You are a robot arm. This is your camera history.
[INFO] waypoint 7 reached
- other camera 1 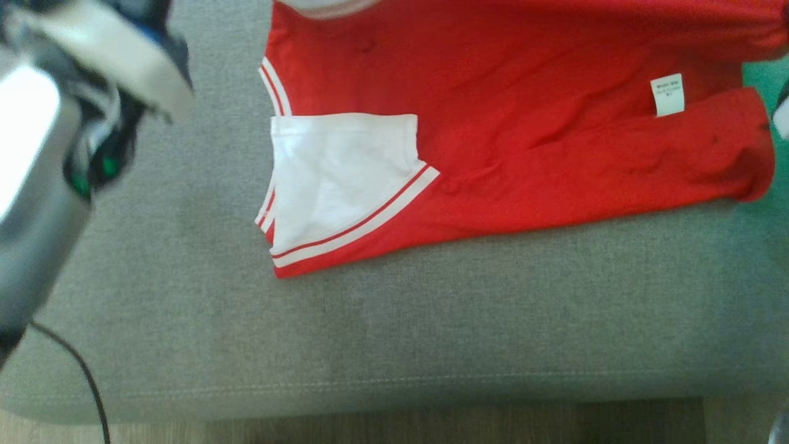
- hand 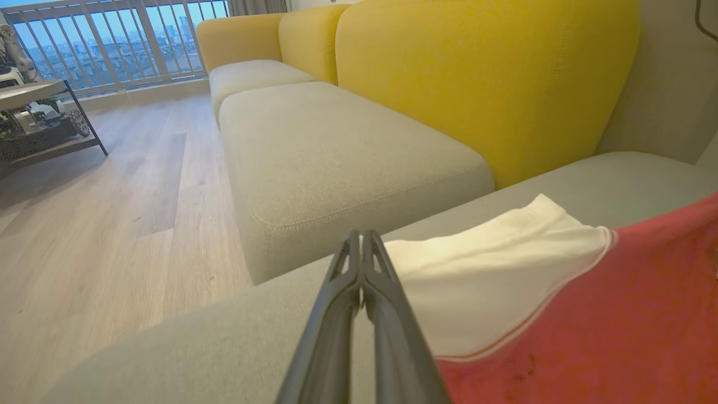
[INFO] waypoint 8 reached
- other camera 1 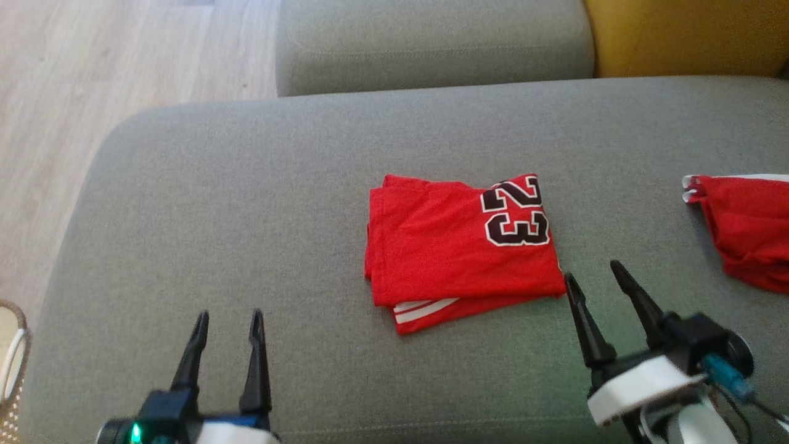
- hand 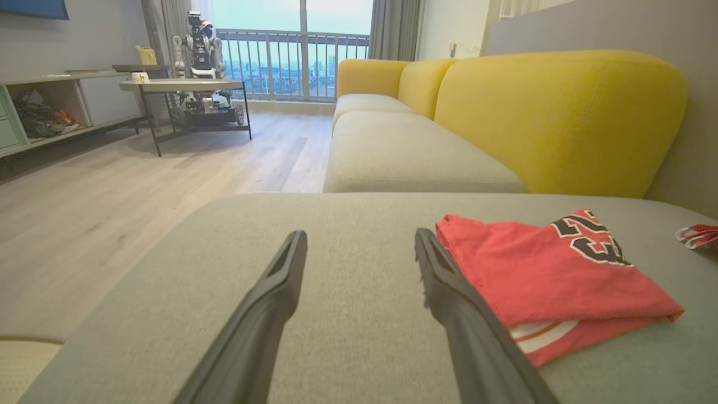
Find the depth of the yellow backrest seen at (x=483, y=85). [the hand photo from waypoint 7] 65 cm
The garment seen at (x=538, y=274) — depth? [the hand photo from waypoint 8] 28 cm
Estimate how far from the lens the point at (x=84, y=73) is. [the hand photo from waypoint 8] 177 cm
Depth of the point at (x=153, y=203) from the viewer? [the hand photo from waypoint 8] 125 cm
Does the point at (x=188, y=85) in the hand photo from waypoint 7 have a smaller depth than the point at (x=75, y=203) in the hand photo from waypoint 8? nope
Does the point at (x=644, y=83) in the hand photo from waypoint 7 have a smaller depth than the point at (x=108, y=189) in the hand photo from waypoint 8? yep
